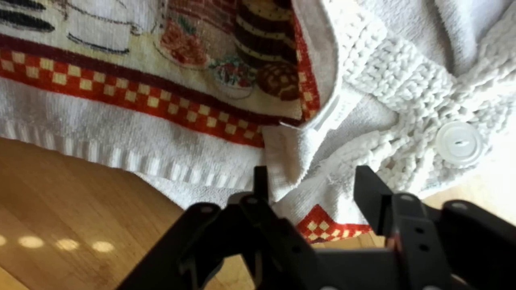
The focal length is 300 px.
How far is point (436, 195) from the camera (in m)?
0.269
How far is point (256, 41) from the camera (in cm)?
18.8
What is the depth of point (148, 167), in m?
0.200
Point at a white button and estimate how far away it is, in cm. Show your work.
Position in the image: (459, 142)
Edge pixels: (438, 132), (480, 155)
Size in pixels = √((480 - 438)² + (155 - 132)²) = 48 px
Actual size ≈ 3.8 cm
Distance from the camera = focal length · actual size / size in pixels = 300 · 3.8 / 48 = 23.8 cm
